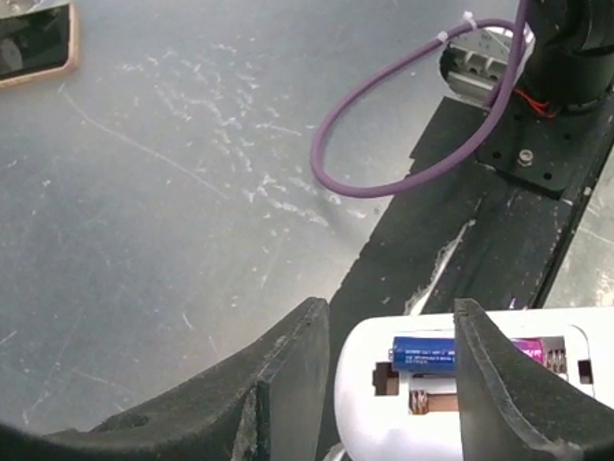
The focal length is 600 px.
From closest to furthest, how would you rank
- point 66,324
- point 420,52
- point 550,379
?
point 550,379, point 66,324, point 420,52

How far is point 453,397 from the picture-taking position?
0.527 ft

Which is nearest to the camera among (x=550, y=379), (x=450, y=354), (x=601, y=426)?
(x=601, y=426)

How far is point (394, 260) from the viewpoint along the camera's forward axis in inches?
15.69

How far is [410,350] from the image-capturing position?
162mm

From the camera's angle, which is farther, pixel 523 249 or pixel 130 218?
pixel 130 218

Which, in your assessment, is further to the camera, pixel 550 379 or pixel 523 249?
pixel 523 249

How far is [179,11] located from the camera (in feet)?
1.814

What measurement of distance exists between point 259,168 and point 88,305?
0.487 ft

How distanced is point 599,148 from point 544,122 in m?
0.046

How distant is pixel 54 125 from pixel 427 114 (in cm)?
29.5

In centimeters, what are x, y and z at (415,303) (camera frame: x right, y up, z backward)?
(7.1, -4.7, -38.2)

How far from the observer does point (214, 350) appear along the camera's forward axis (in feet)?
1.285

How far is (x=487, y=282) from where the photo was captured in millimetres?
382

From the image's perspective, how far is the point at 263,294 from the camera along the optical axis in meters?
0.405

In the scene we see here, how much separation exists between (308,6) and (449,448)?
1.498 feet

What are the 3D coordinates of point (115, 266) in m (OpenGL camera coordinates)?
(-0.128, -0.025, -0.435)

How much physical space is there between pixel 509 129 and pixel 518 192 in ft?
0.173

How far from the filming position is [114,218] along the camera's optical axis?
0.455m

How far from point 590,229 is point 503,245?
6.4 centimetres

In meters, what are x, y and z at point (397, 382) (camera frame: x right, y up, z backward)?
(0.026, -0.043, -0.165)

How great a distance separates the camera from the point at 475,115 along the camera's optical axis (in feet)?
1.461

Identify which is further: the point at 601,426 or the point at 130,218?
the point at 130,218
